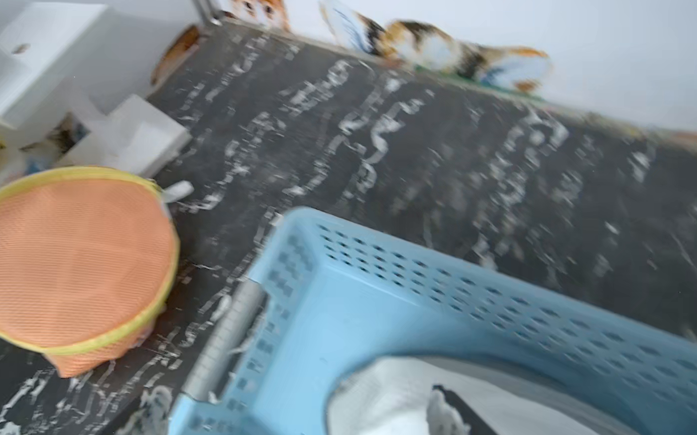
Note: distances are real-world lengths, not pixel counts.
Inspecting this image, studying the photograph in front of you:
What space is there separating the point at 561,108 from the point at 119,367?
51.9 cm

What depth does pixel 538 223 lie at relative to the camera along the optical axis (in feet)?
1.072

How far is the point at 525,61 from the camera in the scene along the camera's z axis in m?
0.397

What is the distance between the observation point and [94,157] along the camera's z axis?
0.424 metres

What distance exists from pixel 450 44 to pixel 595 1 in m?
0.134

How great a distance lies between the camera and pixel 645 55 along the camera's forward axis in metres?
0.341

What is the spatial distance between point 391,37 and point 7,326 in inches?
19.62

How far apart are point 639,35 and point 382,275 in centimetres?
29.7

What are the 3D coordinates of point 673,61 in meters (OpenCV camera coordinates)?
(0.274, -0.126, 0.335)

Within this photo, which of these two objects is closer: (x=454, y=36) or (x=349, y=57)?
(x=454, y=36)

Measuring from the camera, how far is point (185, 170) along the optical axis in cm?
40.9

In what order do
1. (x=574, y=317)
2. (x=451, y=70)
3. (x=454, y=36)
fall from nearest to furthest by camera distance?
(x=574, y=317) < (x=454, y=36) < (x=451, y=70)

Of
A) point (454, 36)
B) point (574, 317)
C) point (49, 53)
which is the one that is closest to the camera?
point (574, 317)

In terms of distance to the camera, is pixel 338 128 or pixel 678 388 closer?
pixel 678 388

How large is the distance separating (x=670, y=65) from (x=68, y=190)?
1.825 ft

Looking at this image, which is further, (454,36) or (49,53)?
(454,36)

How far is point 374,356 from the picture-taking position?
0.919 ft

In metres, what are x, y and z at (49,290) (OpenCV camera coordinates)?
(-0.248, 0.056, 0.241)

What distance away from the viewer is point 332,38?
1.663ft

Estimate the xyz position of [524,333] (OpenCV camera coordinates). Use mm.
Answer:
(121, 77, 258)

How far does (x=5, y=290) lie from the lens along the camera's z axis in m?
0.229

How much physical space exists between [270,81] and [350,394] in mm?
395

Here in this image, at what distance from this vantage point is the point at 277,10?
20.55 inches
